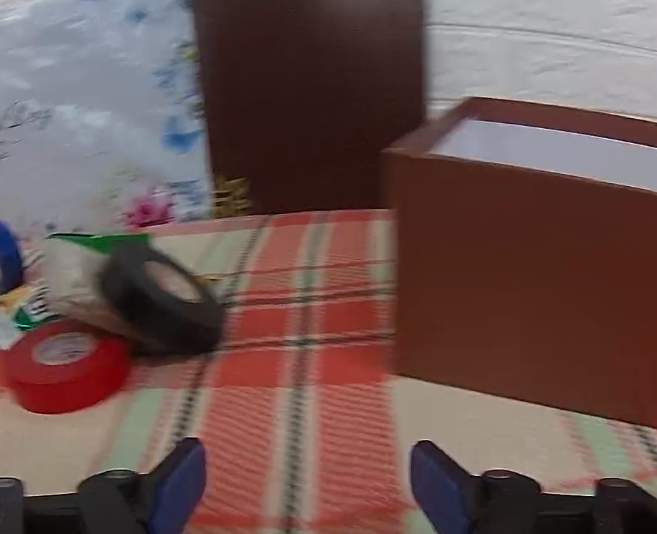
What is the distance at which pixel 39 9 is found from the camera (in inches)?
16.55

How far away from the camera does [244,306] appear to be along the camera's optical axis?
316mm

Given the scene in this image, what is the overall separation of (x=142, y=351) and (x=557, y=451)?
21.0cm

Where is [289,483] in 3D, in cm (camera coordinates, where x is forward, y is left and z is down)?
(18.2, 1.4, 7.9)

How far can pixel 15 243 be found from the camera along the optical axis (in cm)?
35.1

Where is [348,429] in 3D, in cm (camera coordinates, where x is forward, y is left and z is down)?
(21.1, -0.8, 6.6)

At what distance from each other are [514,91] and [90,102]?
0.405 m

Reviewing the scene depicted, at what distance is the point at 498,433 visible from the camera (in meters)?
0.202

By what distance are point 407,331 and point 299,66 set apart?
0.307 meters

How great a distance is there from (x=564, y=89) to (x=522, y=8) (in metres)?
0.091

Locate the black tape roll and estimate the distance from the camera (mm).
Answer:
(165, 306), 247 mm

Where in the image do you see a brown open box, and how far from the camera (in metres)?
[630,284], 0.173 metres

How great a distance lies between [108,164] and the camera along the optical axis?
47.4 cm

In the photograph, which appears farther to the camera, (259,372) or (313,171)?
(313,171)

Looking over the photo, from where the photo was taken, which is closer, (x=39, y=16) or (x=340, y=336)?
(x=340, y=336)

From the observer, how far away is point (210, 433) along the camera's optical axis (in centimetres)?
21.0

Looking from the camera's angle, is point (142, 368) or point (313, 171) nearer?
point (142, 368)

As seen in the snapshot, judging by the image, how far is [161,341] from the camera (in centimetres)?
25.7

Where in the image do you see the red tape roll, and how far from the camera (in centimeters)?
[69, 366], 23.6 centimeters

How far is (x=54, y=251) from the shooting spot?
265mm
